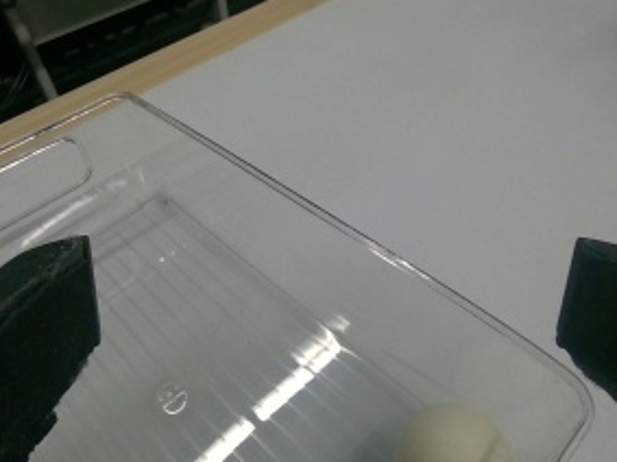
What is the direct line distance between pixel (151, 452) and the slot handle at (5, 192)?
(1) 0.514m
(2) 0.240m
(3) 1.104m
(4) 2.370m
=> (2)
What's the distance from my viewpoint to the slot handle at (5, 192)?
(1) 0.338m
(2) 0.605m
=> (1)
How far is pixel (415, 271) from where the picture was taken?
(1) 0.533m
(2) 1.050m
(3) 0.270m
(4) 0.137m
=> (3)
